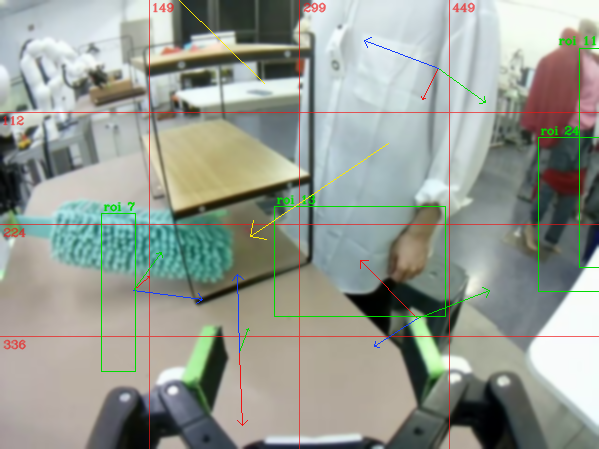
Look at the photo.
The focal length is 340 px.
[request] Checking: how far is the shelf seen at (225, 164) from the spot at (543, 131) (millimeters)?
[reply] 1936 mm
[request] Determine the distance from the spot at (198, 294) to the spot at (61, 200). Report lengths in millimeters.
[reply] 619 mm
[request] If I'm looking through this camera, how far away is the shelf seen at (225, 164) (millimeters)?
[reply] 527 mm
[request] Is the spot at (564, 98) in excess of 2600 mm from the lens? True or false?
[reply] false
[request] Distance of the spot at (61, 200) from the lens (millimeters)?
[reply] 787 mm
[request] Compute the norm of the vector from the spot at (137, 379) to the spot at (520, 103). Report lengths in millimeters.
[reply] 4744 mm
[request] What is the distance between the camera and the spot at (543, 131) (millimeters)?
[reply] 1564 mm
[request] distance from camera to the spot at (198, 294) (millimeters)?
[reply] 510 mm
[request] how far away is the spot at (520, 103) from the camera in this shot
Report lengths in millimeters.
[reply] 3474 mm
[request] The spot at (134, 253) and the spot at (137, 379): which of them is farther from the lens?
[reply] the spot at (134, 253)
